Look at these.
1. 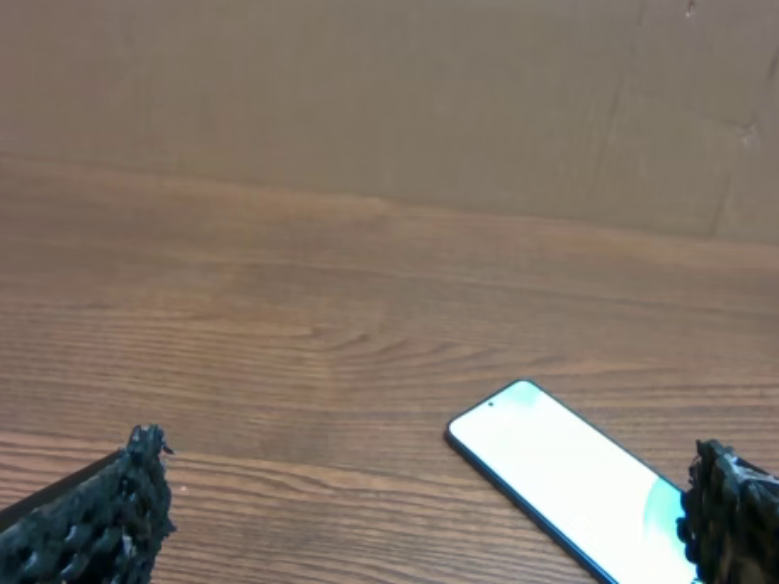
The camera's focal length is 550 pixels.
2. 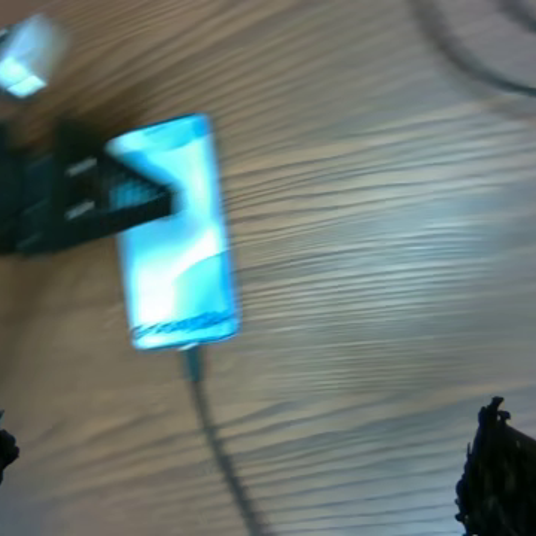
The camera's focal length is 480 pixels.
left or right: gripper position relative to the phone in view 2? Right
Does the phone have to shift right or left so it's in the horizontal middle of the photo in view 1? Left
